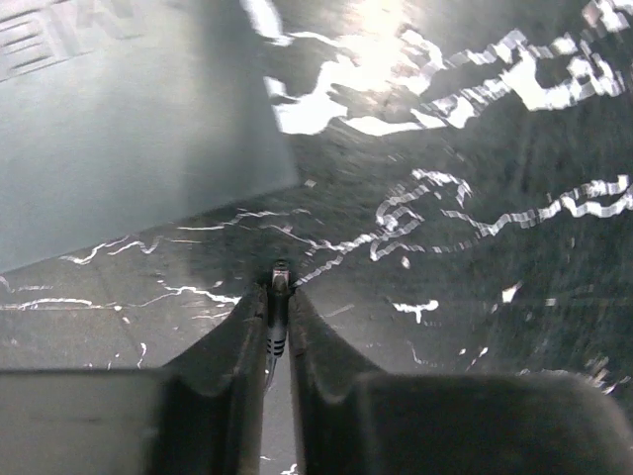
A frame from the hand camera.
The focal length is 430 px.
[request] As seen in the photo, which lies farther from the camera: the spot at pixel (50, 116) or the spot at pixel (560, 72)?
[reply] That would be the spot at pixel (560, 72).
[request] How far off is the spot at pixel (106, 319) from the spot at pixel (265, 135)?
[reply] The distance is about 91 mm.
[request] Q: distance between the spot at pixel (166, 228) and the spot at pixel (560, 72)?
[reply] That's roughly 130 mm.
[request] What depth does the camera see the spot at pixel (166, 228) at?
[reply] Maybe 135 mm.
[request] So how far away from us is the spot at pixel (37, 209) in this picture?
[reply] Approximately 103 mm.
